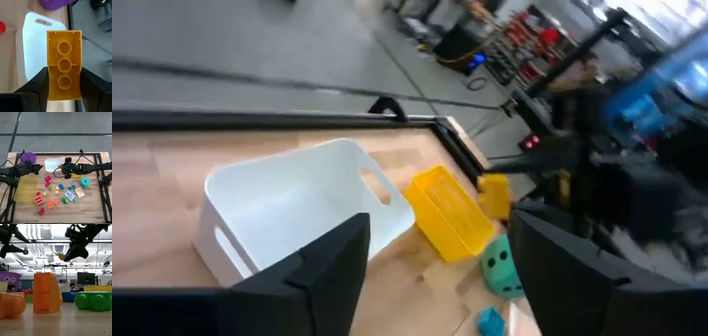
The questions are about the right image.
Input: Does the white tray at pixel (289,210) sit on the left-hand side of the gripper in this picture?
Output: Yes
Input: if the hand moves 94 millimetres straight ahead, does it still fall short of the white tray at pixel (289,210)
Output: Yes
